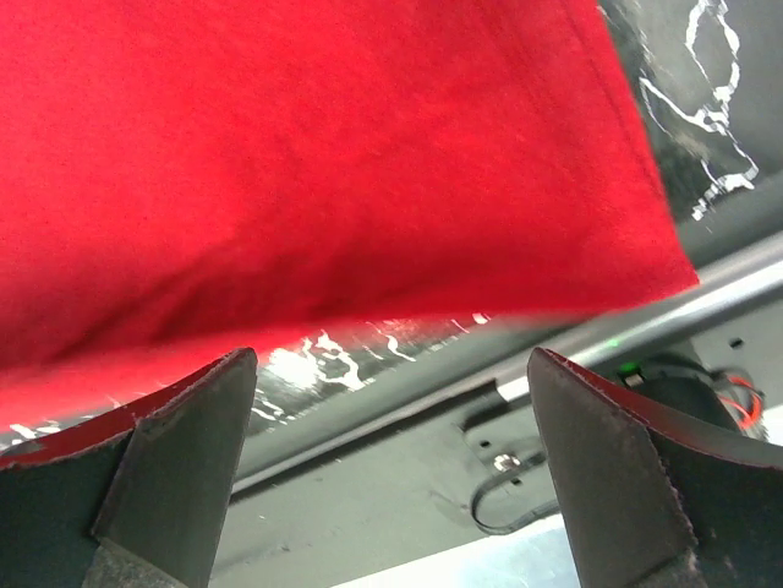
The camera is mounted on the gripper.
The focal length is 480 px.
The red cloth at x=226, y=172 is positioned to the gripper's left.
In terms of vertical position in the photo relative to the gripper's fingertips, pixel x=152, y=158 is further up.
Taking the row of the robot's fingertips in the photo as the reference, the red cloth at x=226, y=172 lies above it.
